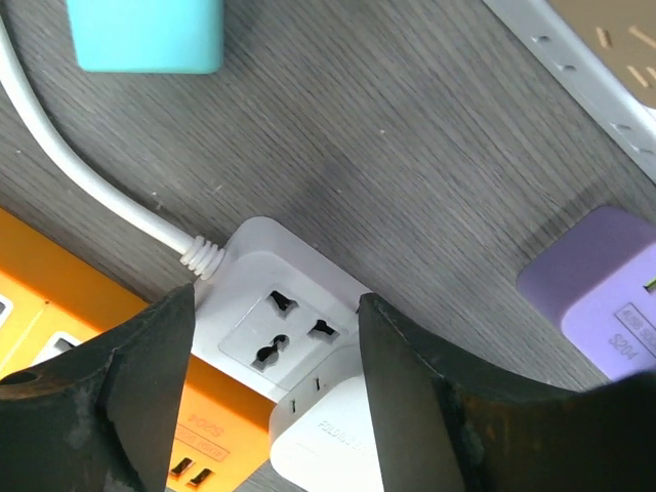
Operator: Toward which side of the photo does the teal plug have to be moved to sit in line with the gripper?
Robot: right
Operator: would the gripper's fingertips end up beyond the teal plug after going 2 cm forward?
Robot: no
